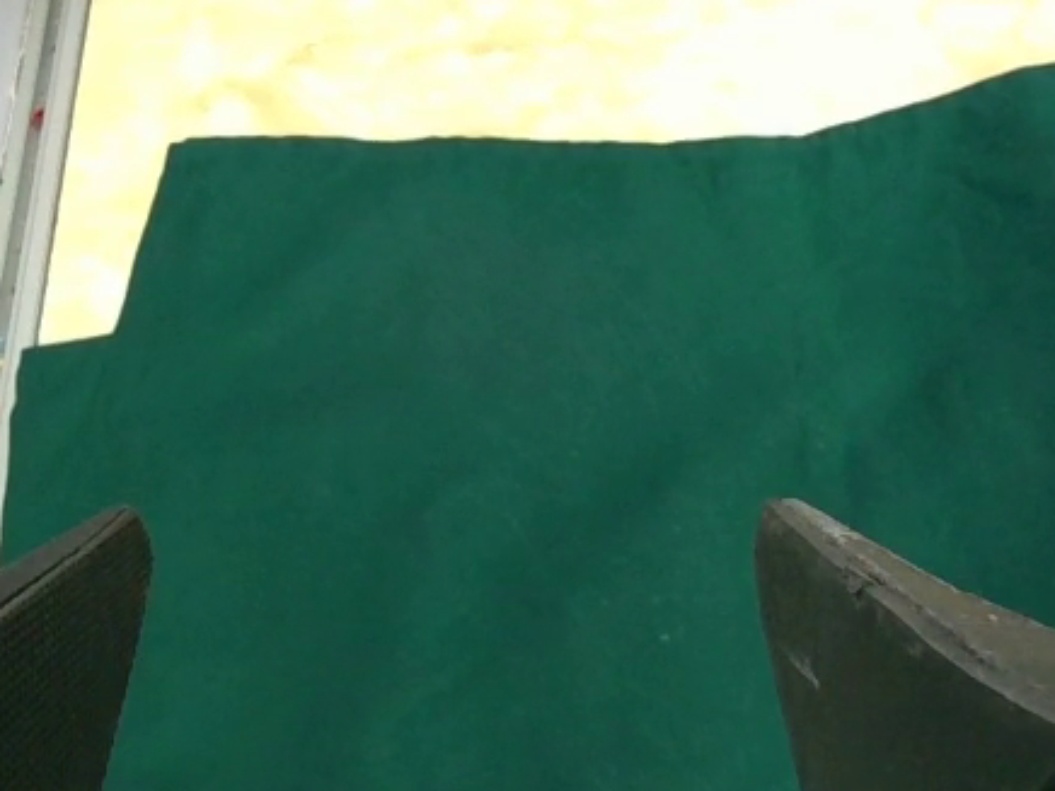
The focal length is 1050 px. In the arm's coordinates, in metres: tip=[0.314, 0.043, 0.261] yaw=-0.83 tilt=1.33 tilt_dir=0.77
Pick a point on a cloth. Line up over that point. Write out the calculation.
Cloth: pixel (615, 489)
Going straight down, the gripper lands at: (535, 747)
Offset right in the image ≈ 0.033 m
Offset up in the image ≈ 0.091 m
Image right, in the arm's axes = (cos(yaw), sin(yaw)) = (cos(-0.83), sin(-0.83)) = (0.675, -0.738)
Image up, in the arm's axes = (-sin(yaw), cos(yaw)) = (0.738, 0.675)
Move = offset right × image right + offset up × image up = 0.033 × (0.675, -0.738) + 0.091 × (0.738, 0.675) = (0.089, 0.037) m
New position = tip + move = (0.314, 0.043) + (0.089, 0.037) = (0.403, 0.080) m
Length of the move = √(0.089² + 0.037²) = 0.096 m
Lined up before the move (within 0.02 m)? 0.096 ≥ 0.02, so no
